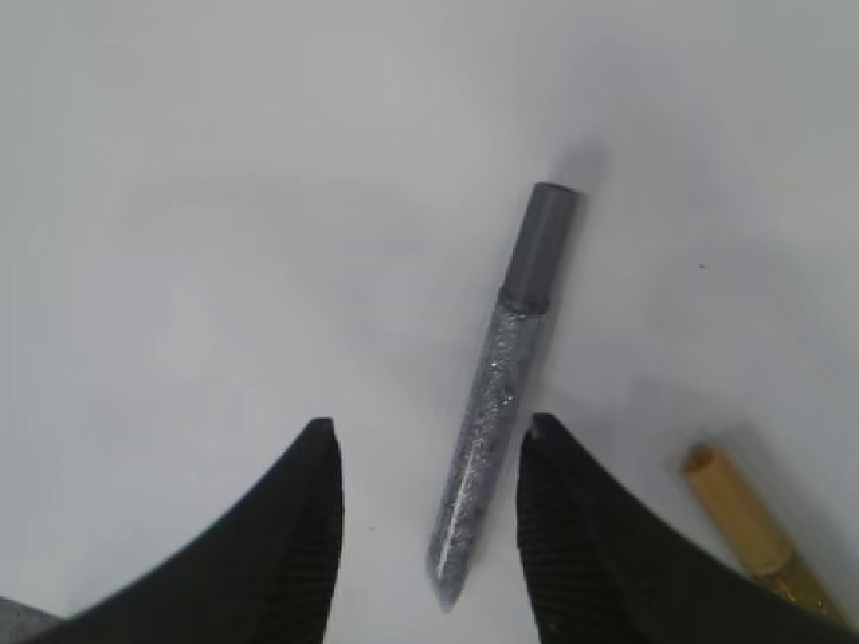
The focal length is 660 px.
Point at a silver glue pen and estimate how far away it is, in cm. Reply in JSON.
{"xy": [520, 311], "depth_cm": 16.2}
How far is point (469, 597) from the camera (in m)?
0.204
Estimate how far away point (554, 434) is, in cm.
10.9
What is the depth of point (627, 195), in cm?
16.0
